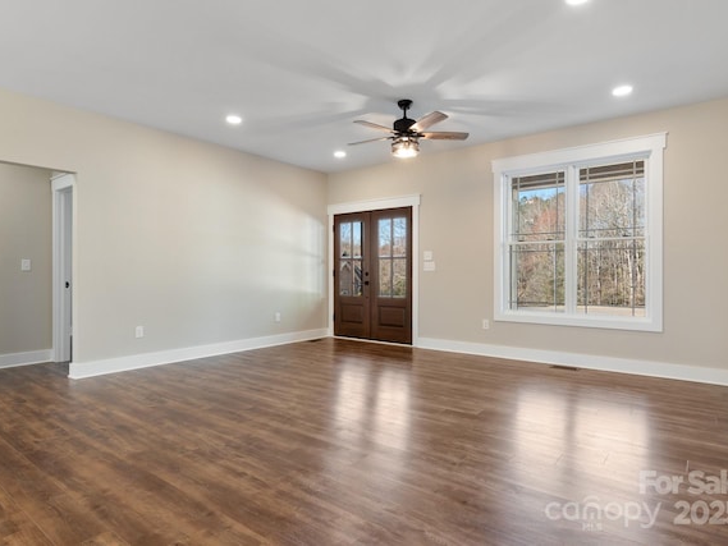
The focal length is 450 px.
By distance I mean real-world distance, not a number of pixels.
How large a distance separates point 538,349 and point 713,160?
2.69m

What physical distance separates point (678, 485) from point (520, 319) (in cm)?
341

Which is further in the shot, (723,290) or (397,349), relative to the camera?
(397,349)

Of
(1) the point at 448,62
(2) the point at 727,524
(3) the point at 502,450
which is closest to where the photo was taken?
(2) the point at 727,524

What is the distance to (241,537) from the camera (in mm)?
1858

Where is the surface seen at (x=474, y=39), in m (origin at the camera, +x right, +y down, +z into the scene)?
(0.81, -1.72, 3.28)

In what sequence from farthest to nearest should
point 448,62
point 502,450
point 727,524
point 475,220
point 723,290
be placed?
point 475,220 > point 723,290 > point 448,62 > point 502,450 > point 727,524

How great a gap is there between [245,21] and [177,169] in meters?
2.97

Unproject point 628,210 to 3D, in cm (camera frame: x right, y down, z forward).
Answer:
(301, -71, 507)

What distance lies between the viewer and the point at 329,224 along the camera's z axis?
7.71 metres

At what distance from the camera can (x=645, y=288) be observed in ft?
16.2

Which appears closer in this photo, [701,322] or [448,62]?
[448,62]

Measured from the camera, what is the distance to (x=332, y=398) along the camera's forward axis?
3.91m

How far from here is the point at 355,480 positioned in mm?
2371

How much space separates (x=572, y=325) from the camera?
17.4ft

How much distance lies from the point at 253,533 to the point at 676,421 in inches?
124

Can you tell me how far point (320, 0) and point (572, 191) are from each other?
152 inches

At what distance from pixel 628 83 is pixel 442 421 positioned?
3450mm

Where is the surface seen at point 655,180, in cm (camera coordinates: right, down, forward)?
(310, -98, 476)

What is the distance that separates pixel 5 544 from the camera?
5.96ft

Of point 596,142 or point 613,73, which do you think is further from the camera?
point 596,142

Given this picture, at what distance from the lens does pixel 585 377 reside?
4686 millimetres

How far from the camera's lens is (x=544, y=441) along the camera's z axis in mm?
2902
